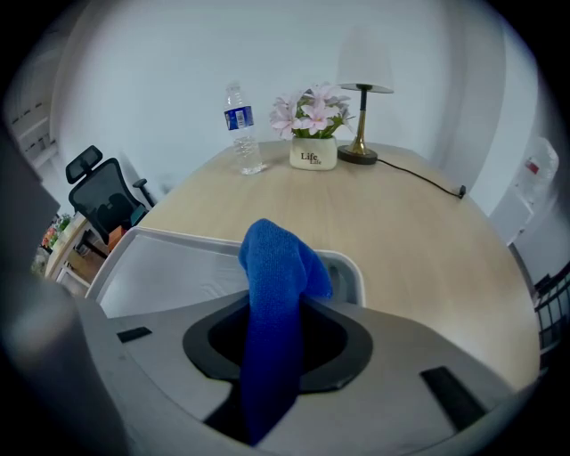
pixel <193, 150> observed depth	0.686 m.
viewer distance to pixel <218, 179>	0.345 m.
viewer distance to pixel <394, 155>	0.403 m.
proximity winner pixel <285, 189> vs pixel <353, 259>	Pixel <353, 259>.
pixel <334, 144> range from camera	0.281 m.
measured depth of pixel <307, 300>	0.083 m.
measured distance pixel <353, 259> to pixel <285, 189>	0.184 m.
